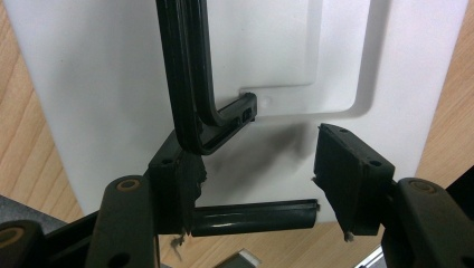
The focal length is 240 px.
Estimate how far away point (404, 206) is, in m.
0.061
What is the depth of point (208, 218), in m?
0.130
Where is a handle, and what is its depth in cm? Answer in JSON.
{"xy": [187, 72], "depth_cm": 5.4}
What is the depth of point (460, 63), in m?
0.131
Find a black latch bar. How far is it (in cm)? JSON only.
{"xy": [252, 218], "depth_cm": 13.1}
